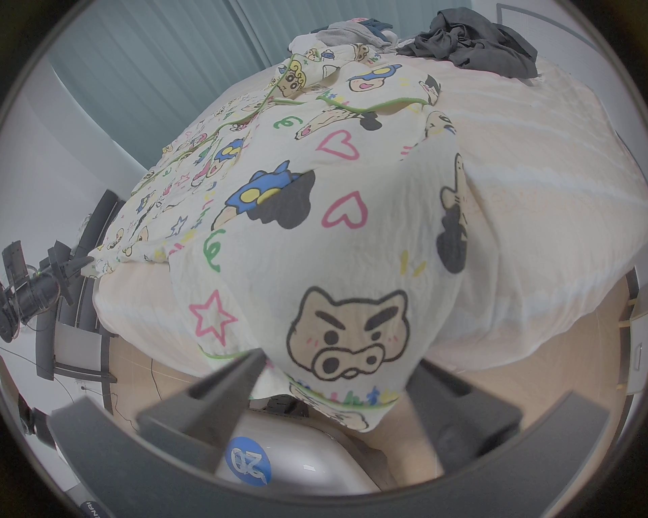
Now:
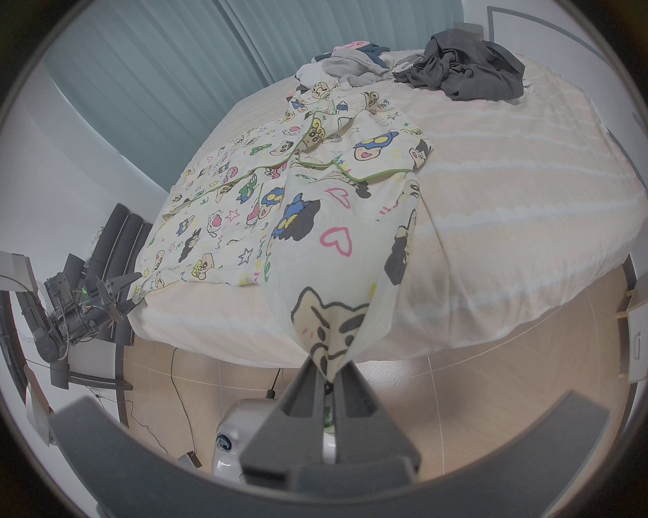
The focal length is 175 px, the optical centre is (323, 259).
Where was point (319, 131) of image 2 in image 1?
[299, 75]
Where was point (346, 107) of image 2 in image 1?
[333, 56]
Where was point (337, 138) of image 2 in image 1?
[323, 89]
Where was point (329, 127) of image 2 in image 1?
[312, 74]
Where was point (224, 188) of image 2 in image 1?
[186, 154]
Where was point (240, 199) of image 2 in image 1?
[196, 162]
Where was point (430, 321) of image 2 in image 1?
[462, 343]
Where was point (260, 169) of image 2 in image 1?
[226, 126]
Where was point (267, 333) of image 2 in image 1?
[193, 339]
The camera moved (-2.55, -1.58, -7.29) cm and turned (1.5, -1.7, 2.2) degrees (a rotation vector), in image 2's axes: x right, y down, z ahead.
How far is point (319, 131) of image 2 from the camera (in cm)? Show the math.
Same point in image 1: (299, 75)
Lens distortion: too large to triangulate
Depth by eye ≈ 22.8 cm
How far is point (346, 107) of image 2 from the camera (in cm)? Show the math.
Same point in image 1: (333, 56)
Lens distortion: too large to triangulate
Depth by eye ≈ 22.1 cm
